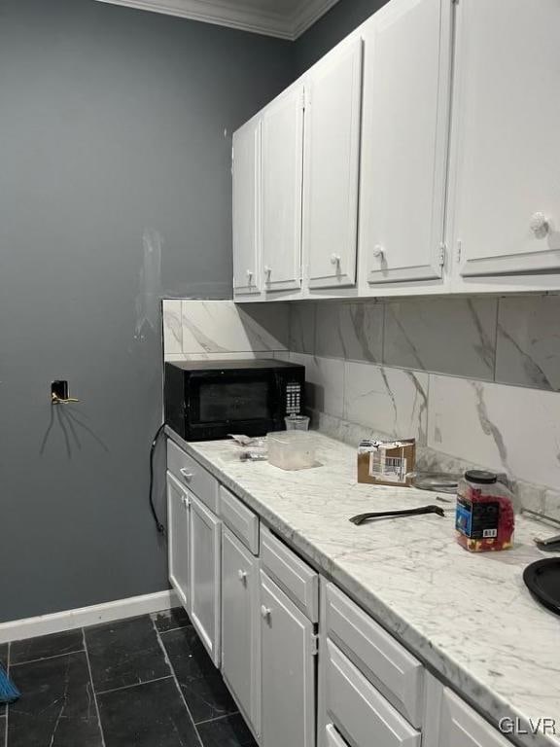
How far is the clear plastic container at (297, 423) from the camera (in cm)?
243.2
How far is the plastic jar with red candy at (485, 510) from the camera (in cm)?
124.3
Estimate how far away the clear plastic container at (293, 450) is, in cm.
194.8
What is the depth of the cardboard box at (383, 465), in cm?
170.9
